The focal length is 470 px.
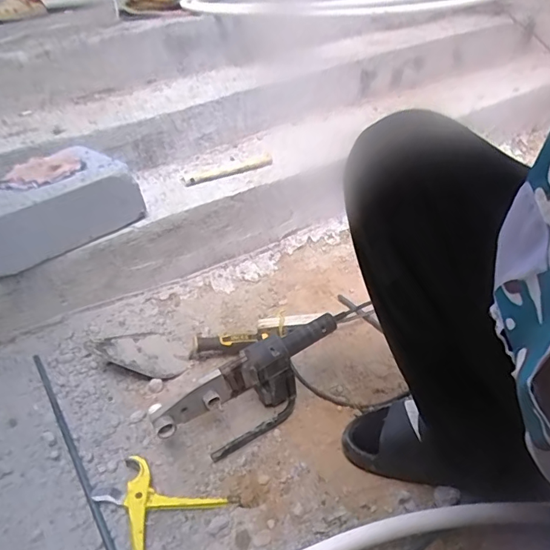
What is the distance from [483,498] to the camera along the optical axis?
0.578 meters

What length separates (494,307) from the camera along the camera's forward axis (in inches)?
13.03

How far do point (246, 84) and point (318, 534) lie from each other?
115.5 centimetres

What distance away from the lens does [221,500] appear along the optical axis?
634mm

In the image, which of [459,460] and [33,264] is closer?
[459,460]

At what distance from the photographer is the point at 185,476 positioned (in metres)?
0.667

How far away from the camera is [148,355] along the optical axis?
84.5 centimetres

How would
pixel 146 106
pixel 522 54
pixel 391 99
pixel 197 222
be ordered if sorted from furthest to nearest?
pixel 522 54, pixel 391 99, pixel 146 106, pixel 197 222

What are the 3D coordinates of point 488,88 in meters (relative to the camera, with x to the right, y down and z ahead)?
(0.682, -0.586, 1.566)

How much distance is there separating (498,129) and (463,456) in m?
1.233

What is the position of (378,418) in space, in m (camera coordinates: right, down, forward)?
(0.158, 0.220, 0.690)

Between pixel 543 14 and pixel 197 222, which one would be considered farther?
pixel 543 14

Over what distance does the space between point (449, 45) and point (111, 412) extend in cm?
157.4

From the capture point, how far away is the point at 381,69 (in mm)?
1533

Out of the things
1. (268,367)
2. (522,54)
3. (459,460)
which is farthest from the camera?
(522,54)

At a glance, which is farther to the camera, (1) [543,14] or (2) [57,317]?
(1) [543,14]

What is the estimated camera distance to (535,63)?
1679 mm

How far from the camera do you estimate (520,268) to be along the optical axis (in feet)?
1.002

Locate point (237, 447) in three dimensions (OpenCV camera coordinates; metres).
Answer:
(-0.059, 0.270, 0.700)

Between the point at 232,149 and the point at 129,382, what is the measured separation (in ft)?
2.261

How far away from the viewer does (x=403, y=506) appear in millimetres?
602

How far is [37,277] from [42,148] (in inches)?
13.77

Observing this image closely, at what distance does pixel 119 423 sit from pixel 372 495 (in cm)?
42.5
